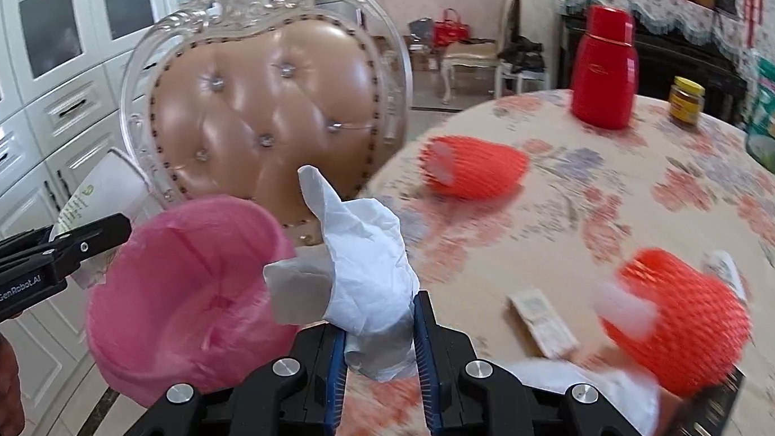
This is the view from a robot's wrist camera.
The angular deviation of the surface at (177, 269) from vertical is 2°.
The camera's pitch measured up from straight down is 52°.
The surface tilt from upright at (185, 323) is 50°.
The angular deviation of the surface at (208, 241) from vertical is 1°.
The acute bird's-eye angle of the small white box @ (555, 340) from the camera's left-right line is 74°.
